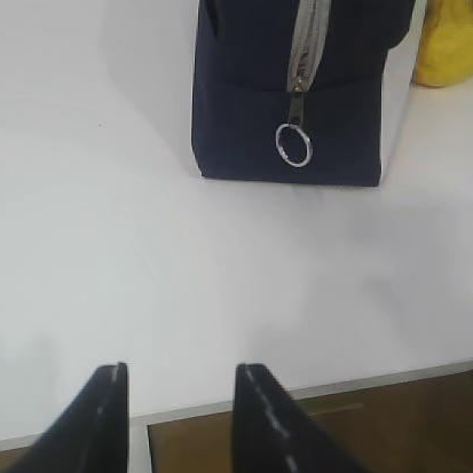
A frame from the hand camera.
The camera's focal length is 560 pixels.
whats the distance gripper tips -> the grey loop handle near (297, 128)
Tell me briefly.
I'd put it at 299 mm.
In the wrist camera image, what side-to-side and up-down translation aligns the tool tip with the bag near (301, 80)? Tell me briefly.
Slide 77 mm right and 51 mm up.
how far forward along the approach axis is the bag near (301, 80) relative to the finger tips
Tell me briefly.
That'd be 271 mm.
